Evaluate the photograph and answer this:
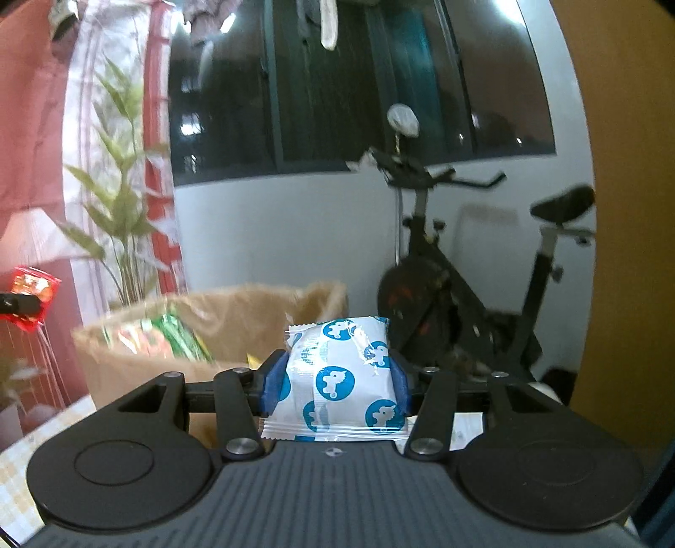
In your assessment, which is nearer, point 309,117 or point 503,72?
point 503,72

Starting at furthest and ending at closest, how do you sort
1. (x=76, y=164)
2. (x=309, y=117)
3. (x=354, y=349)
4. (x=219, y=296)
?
(x=309, y=117), (x=76, y=164), (x=219, y=296), (x=354, y=349)

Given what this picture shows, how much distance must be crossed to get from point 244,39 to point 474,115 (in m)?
1.246

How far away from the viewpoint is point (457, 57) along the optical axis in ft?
4.039

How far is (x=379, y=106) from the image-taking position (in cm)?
169.9

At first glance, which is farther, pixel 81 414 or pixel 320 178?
pixel 320 178

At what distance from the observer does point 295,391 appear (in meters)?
0.115

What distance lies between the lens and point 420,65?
152.9 cm

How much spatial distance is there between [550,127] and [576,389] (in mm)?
997

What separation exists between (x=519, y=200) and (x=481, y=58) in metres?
0.757

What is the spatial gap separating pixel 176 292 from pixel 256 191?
2.002ft

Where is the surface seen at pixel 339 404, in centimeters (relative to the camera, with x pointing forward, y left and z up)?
(11.1, -0.2, -4.7)

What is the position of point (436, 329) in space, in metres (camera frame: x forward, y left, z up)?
(1.290, -0.433, -0.214)

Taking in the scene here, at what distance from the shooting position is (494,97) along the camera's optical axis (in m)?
1.151

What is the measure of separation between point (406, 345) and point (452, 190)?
770 millimetres

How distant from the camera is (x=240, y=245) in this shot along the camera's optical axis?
1.267 m

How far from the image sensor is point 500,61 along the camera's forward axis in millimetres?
1044

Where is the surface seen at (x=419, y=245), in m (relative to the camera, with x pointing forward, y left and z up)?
(1.291, -0.355, 0.142)

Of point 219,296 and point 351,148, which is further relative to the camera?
point 351,148

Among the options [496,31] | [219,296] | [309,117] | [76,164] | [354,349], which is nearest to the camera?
[354,349]

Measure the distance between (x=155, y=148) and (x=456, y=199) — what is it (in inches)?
49.71

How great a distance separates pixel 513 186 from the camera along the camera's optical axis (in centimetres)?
110.6

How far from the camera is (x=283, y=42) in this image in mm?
1344
